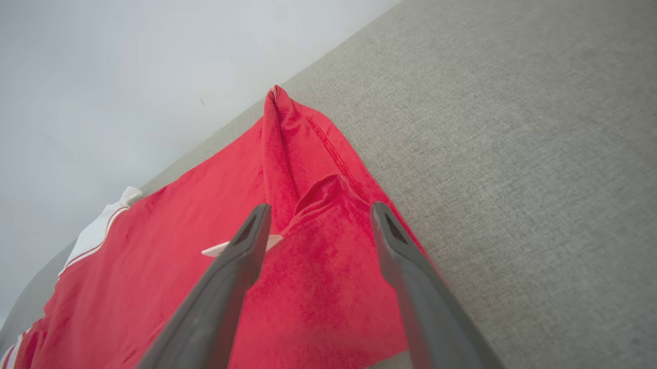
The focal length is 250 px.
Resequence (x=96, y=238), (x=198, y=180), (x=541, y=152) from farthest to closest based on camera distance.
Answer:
(x=96, y=238) > (x=198, y=180) > (x=541, y=152)

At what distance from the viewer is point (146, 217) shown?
0.291 m

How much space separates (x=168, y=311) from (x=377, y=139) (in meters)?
0.212

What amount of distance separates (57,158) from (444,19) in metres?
0.682

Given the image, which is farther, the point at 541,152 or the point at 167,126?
the point at 167,126

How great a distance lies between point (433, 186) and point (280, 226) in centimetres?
10.4

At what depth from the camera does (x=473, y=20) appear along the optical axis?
0.209 m

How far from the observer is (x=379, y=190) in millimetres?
163

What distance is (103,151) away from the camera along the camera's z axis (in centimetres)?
48.2

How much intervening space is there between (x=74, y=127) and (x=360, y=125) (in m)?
0.542

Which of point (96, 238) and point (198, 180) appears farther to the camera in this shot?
point (96, 238)

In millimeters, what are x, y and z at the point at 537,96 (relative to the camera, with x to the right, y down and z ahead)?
(125, -65, 148)

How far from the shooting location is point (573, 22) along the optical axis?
0.164 metres

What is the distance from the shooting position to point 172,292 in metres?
0.208

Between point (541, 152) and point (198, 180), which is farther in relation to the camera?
point (198, 180)

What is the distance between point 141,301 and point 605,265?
1.038 feet

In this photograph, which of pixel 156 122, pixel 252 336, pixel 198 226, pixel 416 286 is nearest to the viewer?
pixel 416 286

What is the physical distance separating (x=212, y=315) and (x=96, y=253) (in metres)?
0.366

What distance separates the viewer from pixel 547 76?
15.1cm

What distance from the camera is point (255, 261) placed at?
88 millimetres

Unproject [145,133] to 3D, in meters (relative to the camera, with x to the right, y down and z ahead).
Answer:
(-0.353, -0.135, 0.478)

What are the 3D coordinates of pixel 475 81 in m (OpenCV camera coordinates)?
(0.102, -0.085, 0.173)

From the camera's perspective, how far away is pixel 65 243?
2.055 ft
